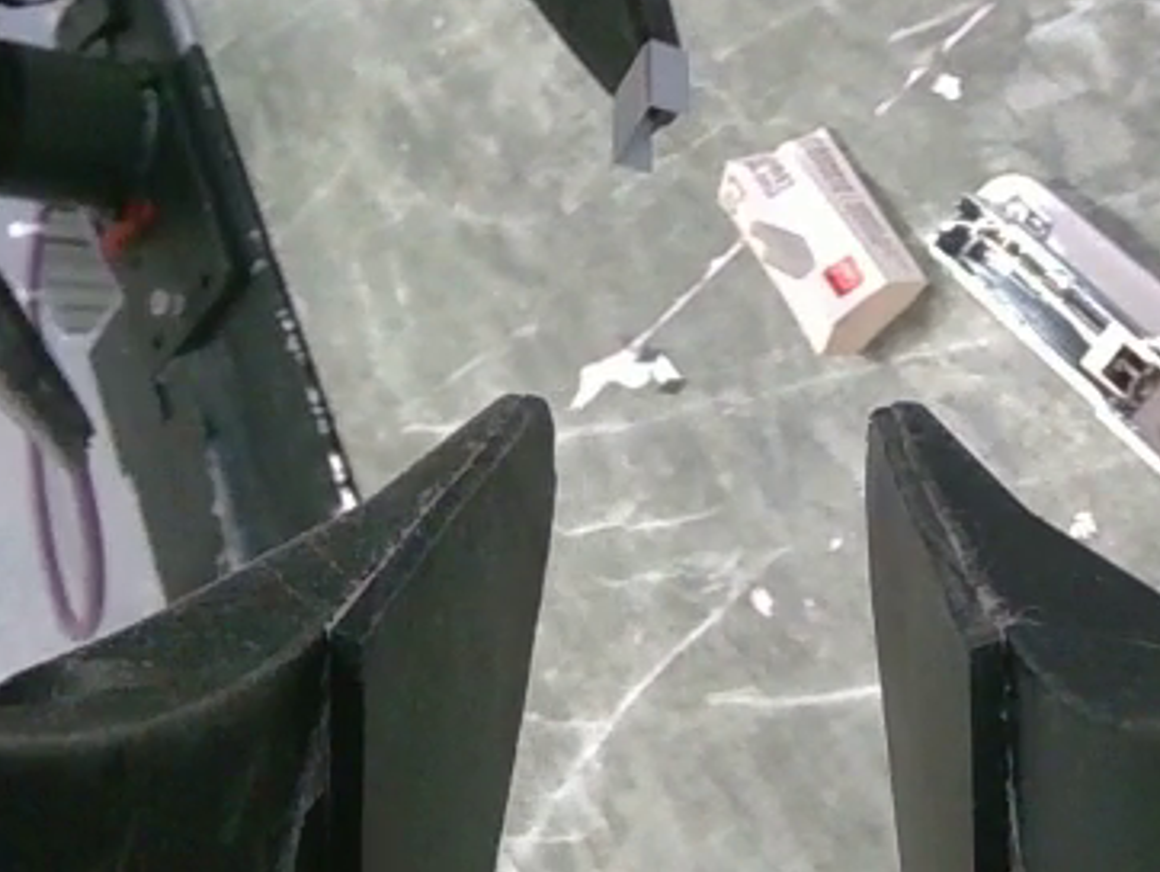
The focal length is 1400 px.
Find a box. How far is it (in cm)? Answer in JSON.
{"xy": [809, 216], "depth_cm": 34.7}
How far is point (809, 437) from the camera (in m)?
0.364
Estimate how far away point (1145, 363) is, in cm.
28.6
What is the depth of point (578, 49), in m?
0.203
